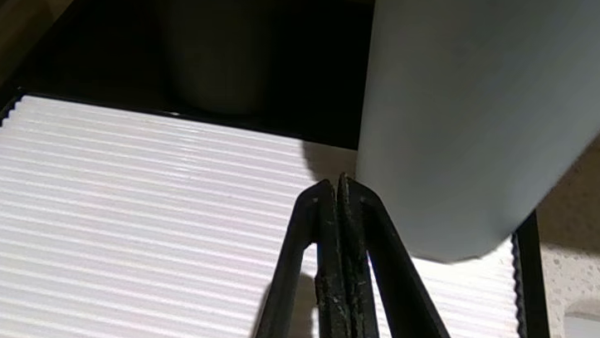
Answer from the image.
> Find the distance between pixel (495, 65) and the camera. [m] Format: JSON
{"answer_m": 0.117}
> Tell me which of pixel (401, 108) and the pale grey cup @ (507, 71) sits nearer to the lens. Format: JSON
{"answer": "pale grey cup @ (507, 71)"}
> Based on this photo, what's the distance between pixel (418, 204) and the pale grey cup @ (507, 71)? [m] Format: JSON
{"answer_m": 0.054}
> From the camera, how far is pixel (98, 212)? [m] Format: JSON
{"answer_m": 0.184}
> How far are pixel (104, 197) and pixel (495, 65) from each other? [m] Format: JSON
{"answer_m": 0.135}
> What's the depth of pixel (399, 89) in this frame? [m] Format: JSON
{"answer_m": 0.139}
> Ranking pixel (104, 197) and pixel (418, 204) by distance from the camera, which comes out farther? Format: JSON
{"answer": "pixel (104, 197)"}
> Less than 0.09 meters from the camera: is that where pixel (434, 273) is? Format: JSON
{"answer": false}
